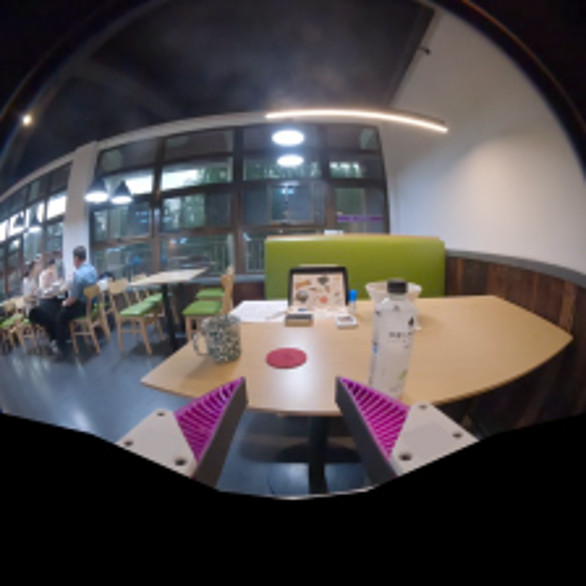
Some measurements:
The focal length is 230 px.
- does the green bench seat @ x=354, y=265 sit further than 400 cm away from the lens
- no
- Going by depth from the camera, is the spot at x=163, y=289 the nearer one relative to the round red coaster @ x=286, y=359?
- no
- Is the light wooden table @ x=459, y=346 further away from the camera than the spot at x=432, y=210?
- no
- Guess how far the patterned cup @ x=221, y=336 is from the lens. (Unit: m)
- It's roughly 0.461 m from the lens.
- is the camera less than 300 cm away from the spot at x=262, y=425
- yes
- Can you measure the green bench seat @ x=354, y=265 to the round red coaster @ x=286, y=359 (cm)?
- About 110.9 cm.
